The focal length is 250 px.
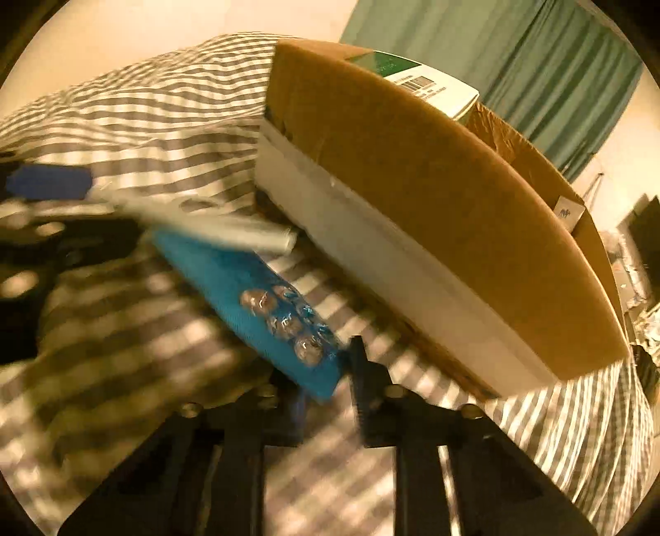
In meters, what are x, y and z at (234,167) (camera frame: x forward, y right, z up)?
(0.160, -0.069, 0.078)

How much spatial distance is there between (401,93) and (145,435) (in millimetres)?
151

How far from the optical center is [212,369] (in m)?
0.095

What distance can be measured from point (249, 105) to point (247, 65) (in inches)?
3.38

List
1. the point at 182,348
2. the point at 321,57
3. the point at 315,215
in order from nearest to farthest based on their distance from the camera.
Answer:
the point at 321,57
the point at 182,348
the point at 315,215

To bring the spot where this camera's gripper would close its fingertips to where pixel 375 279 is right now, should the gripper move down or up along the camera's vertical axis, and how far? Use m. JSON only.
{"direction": "up", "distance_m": 0.035}

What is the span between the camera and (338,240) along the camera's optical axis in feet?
0.380

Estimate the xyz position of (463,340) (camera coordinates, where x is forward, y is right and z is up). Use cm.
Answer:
(10.6, 6.3, -3.1)

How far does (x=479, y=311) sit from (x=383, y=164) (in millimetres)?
69

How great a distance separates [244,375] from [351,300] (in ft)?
0.240

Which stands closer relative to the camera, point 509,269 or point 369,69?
point 509,269

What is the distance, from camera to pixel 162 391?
0.078 meters

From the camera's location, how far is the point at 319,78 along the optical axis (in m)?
0.072

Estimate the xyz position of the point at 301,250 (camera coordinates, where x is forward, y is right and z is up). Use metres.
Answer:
(0.145, -0.016, 0.015)

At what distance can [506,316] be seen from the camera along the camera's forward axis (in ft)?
0.271

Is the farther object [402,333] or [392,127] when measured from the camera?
[402,333]

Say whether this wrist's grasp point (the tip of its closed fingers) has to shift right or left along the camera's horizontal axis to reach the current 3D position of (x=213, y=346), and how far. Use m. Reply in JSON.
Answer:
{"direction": "left", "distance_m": 0.053}

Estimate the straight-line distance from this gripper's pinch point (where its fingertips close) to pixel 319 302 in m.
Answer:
0.025

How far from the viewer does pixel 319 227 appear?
0.118m

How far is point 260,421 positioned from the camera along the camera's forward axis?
0.217ft

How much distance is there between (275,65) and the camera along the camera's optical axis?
7.8 centimetres

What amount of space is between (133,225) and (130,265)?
3.7 cm

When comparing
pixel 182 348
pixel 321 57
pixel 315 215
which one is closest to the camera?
pixel 321 57

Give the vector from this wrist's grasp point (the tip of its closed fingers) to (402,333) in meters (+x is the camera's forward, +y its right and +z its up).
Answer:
(0.006, 0.039, 0.005)

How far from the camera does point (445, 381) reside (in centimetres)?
13.0

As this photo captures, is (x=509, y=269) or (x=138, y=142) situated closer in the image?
(x=509, y=269)

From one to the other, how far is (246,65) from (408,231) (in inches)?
13.26
